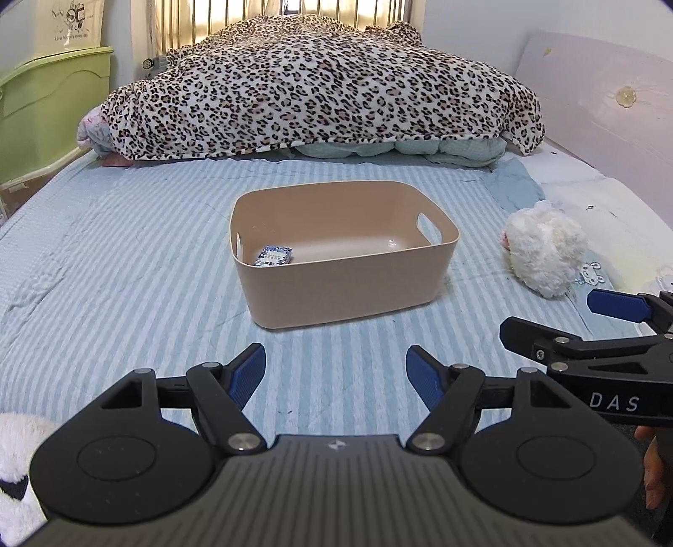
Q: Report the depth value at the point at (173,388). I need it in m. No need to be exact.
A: 0.08 m
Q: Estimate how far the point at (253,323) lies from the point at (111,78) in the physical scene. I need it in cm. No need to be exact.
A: 159 cm
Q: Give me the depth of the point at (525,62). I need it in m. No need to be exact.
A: 1.10 m
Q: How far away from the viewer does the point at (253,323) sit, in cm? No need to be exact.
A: 40 cm
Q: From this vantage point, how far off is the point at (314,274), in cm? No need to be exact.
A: 34 cm
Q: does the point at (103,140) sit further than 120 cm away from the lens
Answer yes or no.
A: no
